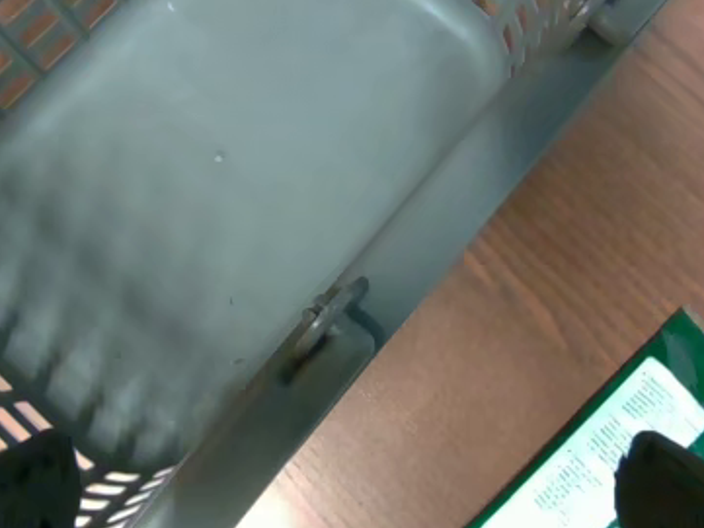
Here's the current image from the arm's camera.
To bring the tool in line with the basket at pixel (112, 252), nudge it left.
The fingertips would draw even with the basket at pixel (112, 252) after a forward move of 11.3 in.
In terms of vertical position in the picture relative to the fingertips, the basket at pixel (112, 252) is further up.
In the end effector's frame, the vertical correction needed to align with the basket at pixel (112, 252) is 4.3 in down.
